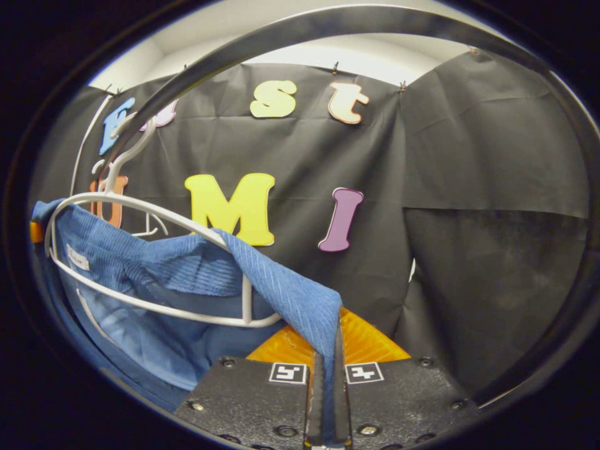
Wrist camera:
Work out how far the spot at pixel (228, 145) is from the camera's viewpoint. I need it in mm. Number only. 667
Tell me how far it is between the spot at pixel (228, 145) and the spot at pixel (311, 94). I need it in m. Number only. 0.459
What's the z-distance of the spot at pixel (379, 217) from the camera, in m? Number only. 0.705
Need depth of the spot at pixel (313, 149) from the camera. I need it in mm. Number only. 682
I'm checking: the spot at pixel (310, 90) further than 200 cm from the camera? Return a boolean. false
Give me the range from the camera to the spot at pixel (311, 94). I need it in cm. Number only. 72.3
